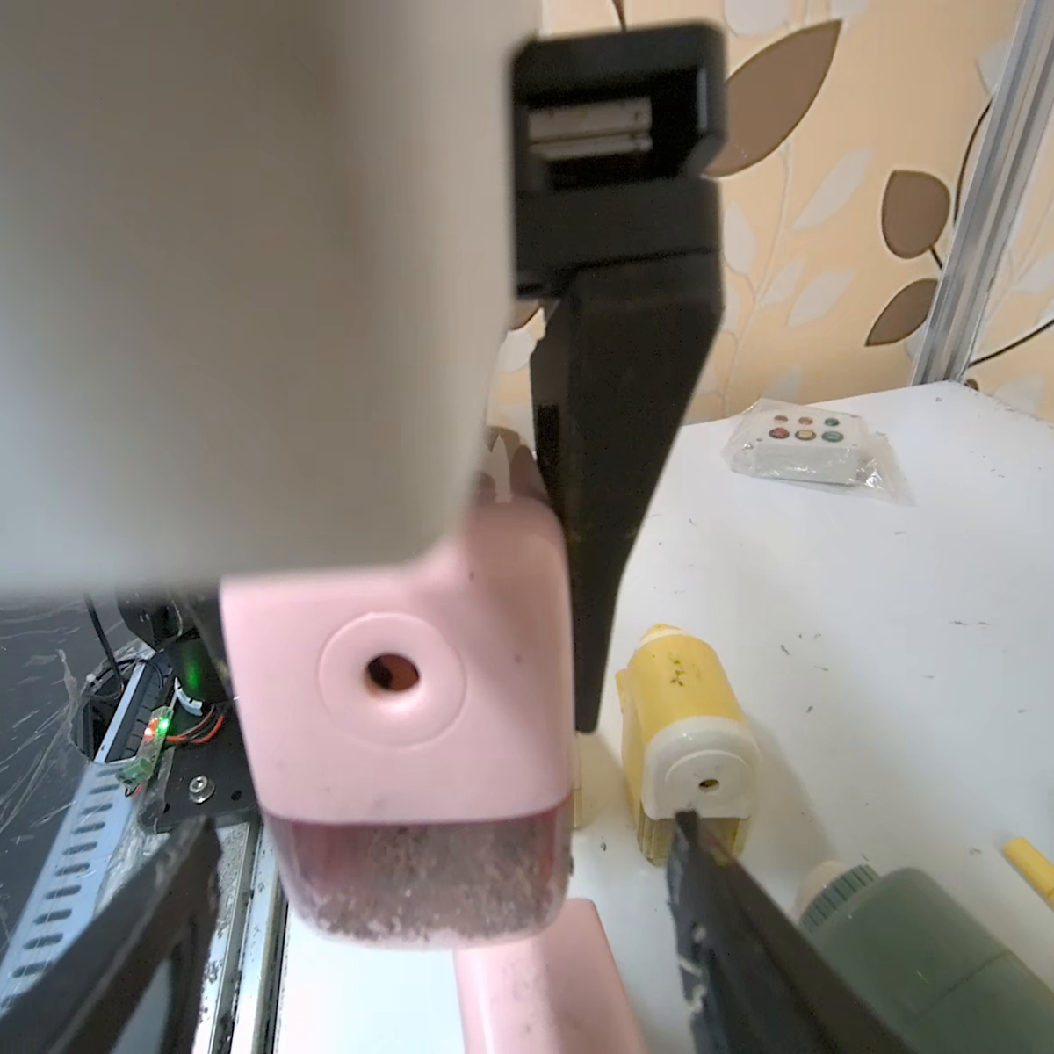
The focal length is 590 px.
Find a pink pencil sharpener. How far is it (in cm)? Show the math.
Location: (402, 674)
Endpoints: (250, 765), (571, 707)
Span in the image = sqrt((571 - 250)^2 + (765 - 707)^2) = 326 px
True span ≈ 5.1 cm
Depth = focal length * true span / span in the image = 590 * 5.1 / 326 = 9.2 cm
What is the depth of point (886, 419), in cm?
61.0
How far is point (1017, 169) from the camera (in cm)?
58.7
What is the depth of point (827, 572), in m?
0.44
